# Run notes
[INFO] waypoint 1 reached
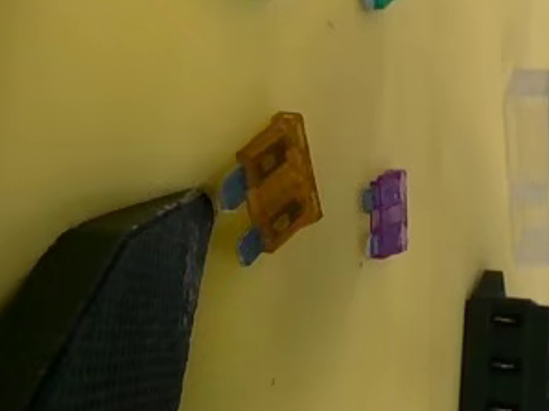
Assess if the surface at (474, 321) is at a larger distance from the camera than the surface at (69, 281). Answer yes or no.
Yes.
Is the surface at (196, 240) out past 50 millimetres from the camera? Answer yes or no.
Yes.
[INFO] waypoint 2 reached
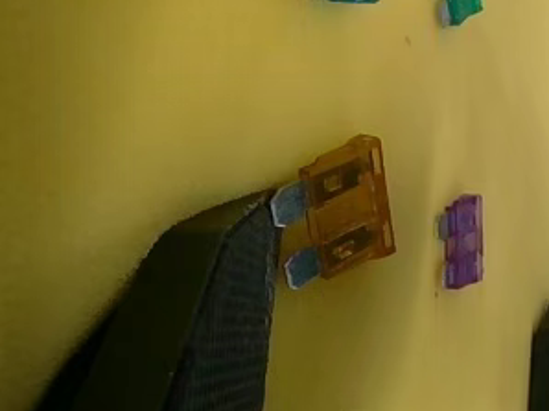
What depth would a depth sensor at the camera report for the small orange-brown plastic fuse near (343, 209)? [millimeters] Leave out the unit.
101
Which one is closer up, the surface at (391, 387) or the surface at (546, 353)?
surface at (391, 387)
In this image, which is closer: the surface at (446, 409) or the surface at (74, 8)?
surface at (74, 8)
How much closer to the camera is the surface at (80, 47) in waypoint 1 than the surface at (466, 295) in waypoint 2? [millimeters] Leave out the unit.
85
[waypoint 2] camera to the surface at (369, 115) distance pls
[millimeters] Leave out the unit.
116
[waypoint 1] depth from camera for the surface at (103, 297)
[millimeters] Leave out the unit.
70
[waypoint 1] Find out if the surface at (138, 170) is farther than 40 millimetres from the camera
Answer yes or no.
Yes.
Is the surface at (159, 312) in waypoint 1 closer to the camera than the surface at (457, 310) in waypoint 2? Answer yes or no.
Yes.
